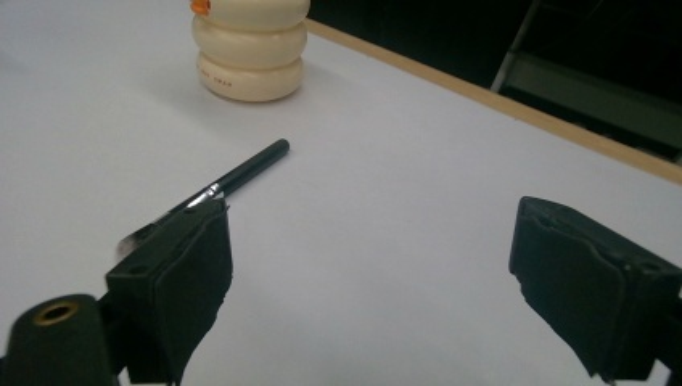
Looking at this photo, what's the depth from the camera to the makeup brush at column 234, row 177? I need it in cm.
24 centimeters from the camera.
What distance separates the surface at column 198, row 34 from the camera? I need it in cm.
About 30 centimeters from the camera.
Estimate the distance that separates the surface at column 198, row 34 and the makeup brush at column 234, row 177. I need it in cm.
About 15 centimeters, straight-line.
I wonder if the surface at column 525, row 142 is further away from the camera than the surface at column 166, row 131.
Yes.
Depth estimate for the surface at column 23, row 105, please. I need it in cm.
Roughly 28 centimeters from the viewpoint.
